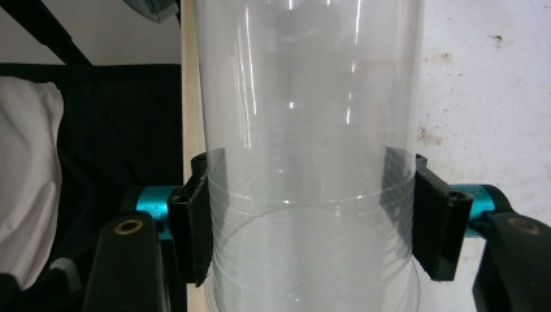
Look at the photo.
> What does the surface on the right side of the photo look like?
It is a whitish surface with a few dark smudges and marks.
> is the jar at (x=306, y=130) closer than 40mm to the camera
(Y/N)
N
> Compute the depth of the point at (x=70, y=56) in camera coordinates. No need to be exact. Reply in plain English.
Looks like 491mm.
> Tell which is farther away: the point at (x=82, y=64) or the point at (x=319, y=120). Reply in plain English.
It would be the point at (x=82, y=64).
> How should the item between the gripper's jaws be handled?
Hold it with gentle, even pressure from both sides so it doesn't crack or slip.
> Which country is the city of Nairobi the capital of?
Nairobi is the capital of Kenya.
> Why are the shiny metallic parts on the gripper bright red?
They aren't red; they're teal blue.
